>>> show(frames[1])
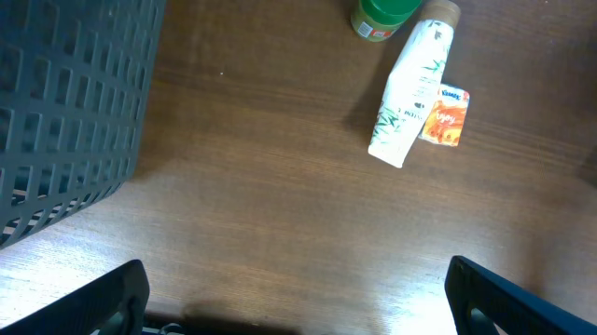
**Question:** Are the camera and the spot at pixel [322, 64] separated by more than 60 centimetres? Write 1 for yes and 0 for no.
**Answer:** 0

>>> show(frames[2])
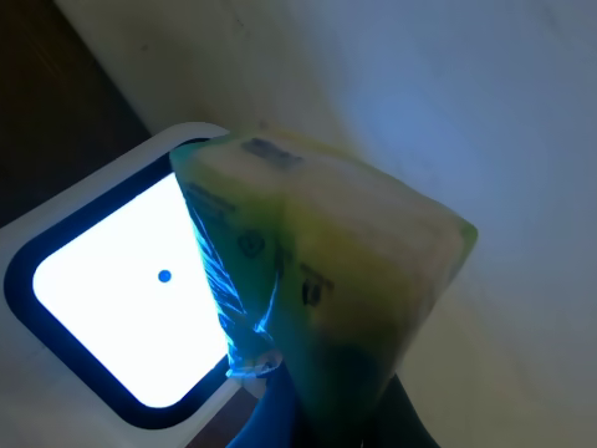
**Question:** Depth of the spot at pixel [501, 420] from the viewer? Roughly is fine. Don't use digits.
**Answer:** Twenty-one centimetres.

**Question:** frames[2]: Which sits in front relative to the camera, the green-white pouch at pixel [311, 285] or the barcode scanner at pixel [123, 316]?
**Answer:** The green-white pouch.

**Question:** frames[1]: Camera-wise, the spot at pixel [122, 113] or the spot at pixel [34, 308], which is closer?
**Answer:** The spot at pixel [122, 113].

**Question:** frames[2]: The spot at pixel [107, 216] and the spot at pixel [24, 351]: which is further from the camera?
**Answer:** The spot at pixel [107, 216].

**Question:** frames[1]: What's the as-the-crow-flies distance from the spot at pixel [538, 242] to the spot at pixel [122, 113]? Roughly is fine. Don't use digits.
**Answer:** Fifty-eight centimetres.

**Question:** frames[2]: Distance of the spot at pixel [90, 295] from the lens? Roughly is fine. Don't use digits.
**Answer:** Thirteen centimetres.

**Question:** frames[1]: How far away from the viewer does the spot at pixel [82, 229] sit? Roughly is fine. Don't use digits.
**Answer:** Forty-one centimetres.

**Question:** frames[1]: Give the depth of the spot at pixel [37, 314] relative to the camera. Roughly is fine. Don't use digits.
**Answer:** Six centimetres.

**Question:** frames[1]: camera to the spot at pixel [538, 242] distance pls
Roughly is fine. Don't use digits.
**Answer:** Forty-four centimetres.

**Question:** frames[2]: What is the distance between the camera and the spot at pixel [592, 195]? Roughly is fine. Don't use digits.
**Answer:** Thirteen centimetres.

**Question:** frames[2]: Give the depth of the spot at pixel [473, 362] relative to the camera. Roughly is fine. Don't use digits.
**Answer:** Twenty centimetres.

